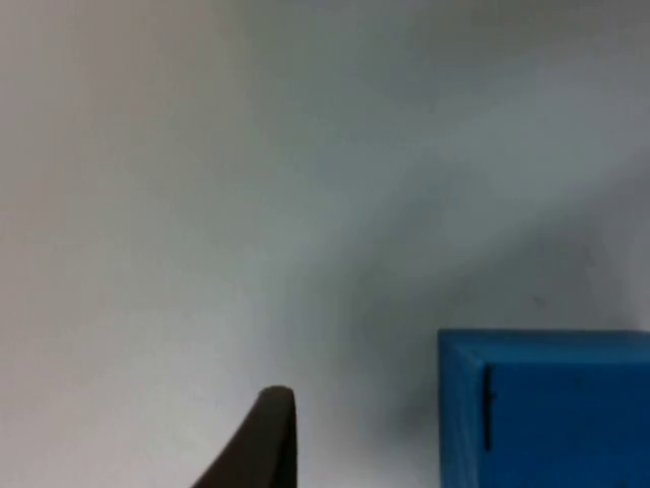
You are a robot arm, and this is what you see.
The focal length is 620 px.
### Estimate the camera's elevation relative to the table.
15.7 centimetres.

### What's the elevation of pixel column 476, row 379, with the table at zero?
5.2 centimetres.

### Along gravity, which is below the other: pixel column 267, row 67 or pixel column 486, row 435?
Pixel column 267, row 67.

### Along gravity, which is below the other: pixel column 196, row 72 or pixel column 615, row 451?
Pixel column 196, row 72.

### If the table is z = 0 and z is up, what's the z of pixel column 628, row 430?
5.3 centimetres.

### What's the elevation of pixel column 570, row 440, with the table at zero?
5.3 centimetres.

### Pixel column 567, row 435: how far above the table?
5.3 centimetres.

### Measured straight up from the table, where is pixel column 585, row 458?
5.3 centimetres.

